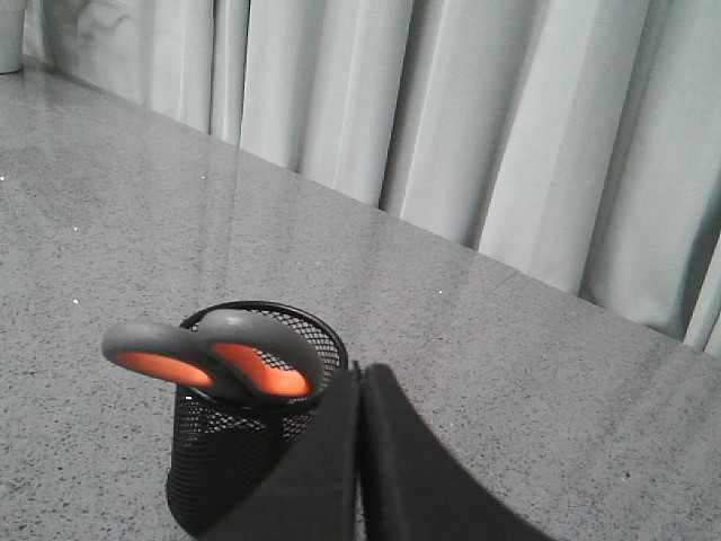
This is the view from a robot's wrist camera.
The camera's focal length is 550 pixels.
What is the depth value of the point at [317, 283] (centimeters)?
54.4 centimeters.
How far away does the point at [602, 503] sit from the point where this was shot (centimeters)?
35.9 centimeters.
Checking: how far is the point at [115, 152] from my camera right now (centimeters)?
75.8 centimeters.
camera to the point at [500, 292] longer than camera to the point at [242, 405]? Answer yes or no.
Yes.
